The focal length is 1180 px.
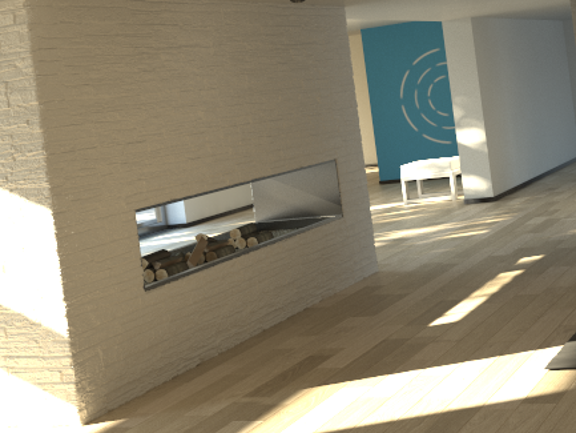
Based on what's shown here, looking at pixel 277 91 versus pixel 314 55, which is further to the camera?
pixel 314 55

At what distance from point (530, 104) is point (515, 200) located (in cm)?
230

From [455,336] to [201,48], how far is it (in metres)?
2.11

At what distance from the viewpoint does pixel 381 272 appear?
28.4ft

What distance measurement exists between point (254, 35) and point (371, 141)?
13.6 meters

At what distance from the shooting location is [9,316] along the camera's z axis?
5.48m

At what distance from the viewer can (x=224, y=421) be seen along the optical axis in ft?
16.8

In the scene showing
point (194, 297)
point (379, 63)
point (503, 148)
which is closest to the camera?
point (194, 297)

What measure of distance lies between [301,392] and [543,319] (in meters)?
1.57

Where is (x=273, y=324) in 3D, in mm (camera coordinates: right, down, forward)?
(-86, 638, 7131)

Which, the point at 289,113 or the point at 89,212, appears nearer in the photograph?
the point at 89,212

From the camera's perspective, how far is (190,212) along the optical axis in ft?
46.3

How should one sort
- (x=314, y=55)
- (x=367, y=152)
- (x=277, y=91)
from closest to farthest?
(x=277, y=91)
(x=314, y=55)
(x=367, y=152)

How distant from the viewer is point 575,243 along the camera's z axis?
880 centimetres

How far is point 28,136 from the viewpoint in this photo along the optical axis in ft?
17.4

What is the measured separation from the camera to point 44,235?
5328mm

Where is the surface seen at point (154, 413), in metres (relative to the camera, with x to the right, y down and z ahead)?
(-0.60, 0.88, 5.43)

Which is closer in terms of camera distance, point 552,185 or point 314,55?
point 314,55

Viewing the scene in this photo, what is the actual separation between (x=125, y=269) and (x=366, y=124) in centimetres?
1515

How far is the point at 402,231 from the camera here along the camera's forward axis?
10.9m

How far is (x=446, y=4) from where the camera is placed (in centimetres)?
972

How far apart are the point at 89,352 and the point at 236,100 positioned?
2.03 metres

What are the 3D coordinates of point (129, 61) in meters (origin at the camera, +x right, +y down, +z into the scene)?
(-0.80, -0.78, 5.92)
